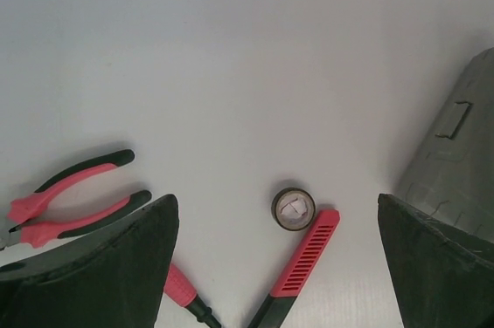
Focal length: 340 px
sideways offset the pliers near x=33, y=207 vs gripper
A rough figure will do.
20 cm left, roughly.

How far forward of the tool tip is the pliers near x=33, y=207, along the tool axis? A rough figure will do.
7 cm along the approach axis.

